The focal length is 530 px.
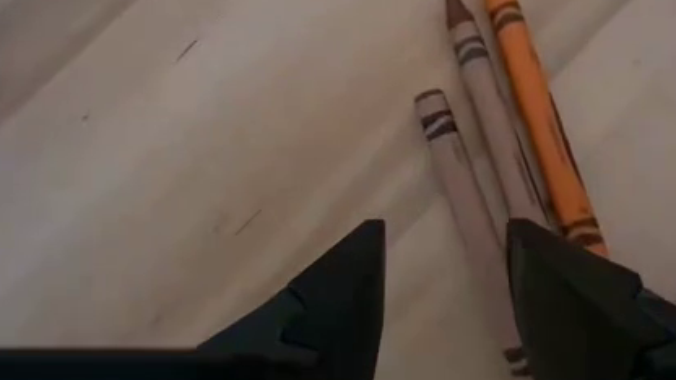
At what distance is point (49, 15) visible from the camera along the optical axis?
0.175m

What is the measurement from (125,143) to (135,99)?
13 mm

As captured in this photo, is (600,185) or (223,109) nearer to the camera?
(600,185)

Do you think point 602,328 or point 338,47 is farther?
point 338,47

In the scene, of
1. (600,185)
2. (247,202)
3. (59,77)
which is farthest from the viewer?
(59,77)

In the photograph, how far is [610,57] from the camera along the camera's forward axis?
13.2cm

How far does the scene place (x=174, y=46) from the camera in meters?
0.163

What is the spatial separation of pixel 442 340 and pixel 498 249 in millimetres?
26

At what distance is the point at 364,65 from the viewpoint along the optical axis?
0.484 feet

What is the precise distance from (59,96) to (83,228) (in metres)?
0.042

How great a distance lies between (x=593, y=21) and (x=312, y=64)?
8.0 cm

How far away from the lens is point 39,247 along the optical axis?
0.161 meters

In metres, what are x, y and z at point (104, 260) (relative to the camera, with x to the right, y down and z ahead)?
(-0.063, 0.019, 0.155)

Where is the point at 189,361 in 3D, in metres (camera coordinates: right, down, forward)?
(-0.010, 0.011, 0.037)

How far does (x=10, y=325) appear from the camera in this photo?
15.8 centimetres

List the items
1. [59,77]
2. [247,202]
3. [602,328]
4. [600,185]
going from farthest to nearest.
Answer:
[59,77] > [247,202] > [600,185] > [602,328]

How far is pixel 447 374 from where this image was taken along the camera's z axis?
129mm

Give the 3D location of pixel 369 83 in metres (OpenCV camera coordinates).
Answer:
(0.009, -0.030, 0.146)

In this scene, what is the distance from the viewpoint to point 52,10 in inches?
6.87

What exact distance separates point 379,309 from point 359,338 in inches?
0.69

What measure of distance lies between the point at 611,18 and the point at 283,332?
124 millimetres

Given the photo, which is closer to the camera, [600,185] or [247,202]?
[600,185]

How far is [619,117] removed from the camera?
0.129 meters
